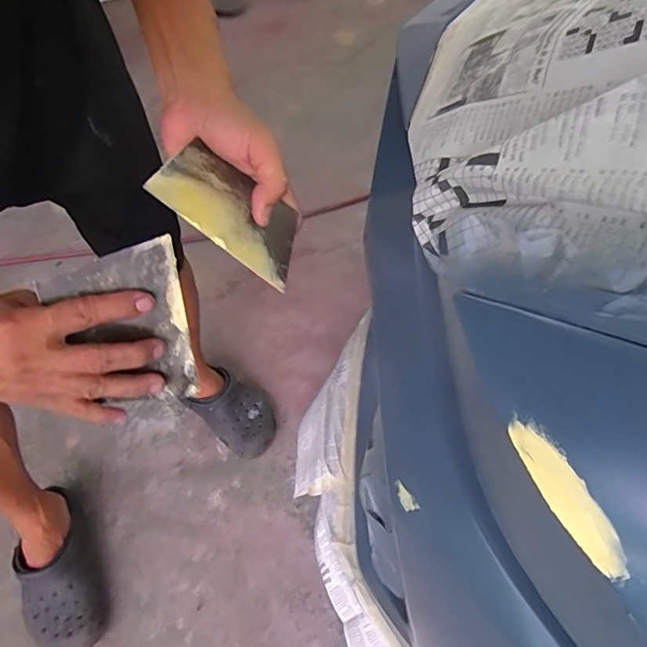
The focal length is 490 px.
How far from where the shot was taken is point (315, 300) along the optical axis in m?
1.234

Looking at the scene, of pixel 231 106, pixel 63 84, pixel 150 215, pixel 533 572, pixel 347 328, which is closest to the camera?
pixel 533 572

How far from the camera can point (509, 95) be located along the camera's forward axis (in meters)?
0.314

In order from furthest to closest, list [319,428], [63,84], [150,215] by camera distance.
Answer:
[319,428], [150,215], [63,84]

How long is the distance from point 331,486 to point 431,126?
53.3 cm

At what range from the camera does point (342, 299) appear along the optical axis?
124.0 cm

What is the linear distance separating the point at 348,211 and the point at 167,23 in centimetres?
101.5

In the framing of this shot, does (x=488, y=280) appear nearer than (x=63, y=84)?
Yes

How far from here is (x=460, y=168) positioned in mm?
296

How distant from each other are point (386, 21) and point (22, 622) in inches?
104.86

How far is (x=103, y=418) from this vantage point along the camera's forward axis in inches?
16.00

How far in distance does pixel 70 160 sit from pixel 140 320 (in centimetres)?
24.2

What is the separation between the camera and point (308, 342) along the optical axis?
109.8 centimetres

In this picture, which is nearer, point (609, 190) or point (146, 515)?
point (609, 190)

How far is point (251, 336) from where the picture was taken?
108.5 cm

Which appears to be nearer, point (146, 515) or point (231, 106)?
point (231, 106)

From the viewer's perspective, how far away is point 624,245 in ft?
0.742

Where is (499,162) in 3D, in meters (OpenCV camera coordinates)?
(0.100, -0.092, 0.278)

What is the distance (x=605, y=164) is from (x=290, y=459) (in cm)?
81.9

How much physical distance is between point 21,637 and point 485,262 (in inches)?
36.23

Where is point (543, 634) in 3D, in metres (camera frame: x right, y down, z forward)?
(0.120, 0.169, 0.265)

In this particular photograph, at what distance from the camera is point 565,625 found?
25.4 cm

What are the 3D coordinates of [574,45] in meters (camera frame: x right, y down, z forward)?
(0.148, -0.164, 0.288)
